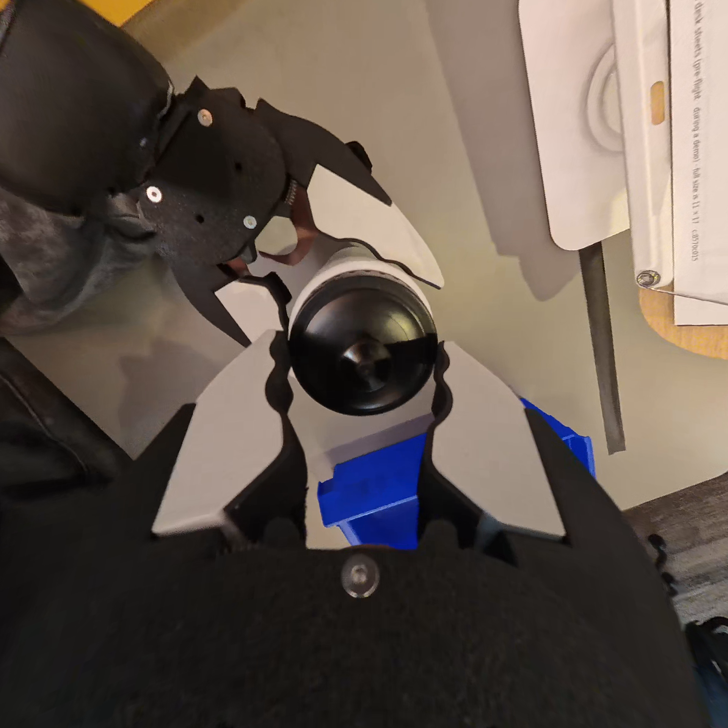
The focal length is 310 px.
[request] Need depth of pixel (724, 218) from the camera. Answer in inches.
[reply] 6.8 inches.
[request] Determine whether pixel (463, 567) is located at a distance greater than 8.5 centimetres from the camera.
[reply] No.
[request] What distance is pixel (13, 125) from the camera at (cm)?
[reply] 6.2 centimetres.
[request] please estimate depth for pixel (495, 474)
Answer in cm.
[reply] 7.0 centimetres.
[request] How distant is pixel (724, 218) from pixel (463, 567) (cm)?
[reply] 25.1 centimetres.
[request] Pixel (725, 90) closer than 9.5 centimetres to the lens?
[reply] No.
